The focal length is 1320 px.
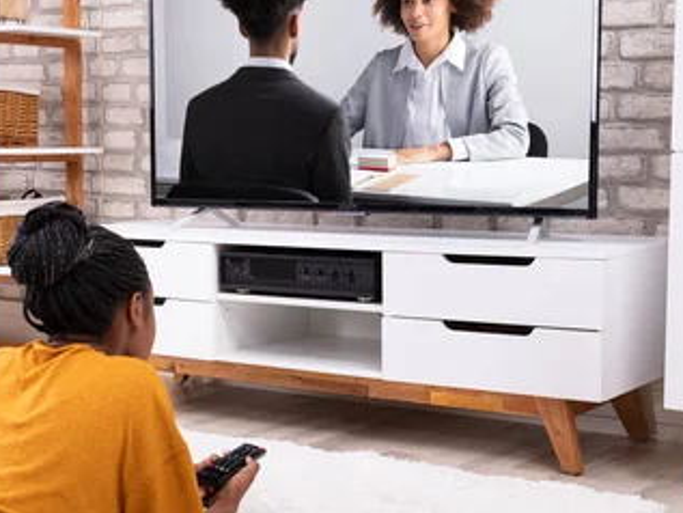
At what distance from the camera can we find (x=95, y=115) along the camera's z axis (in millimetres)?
4204

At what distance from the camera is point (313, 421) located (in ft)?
11.2

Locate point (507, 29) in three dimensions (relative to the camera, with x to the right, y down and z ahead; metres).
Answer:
(0.38, -0.52, 3.08)

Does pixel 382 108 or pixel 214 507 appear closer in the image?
pixel 214 507

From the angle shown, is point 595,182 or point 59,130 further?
point 59,130

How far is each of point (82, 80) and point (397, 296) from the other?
1628 mm

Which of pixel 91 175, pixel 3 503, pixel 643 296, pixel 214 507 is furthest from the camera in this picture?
pixel 91 175

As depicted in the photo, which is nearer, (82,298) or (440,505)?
(82,298)

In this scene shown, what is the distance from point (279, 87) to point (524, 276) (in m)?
0.93

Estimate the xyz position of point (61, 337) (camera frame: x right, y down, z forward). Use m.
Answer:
(-0.38, 0.11, 1.75)

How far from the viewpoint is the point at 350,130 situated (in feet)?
11.0

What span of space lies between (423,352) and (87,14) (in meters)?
1.83

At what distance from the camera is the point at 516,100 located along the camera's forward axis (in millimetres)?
3087

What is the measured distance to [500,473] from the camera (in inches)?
113

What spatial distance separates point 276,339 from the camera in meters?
3.54

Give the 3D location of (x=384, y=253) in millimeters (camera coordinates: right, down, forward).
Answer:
(99, -7, 3094)

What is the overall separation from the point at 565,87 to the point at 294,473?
106 cm

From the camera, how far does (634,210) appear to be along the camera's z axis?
127 inches

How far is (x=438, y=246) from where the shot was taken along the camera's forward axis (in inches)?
119

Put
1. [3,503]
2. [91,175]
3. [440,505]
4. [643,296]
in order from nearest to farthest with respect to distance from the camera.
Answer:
[3,503] < [440,505] < [643,296] < [91,175]

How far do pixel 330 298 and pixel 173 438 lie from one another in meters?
1.54

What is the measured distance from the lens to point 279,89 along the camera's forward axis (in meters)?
3.46

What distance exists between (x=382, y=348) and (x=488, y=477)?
1.83 feet
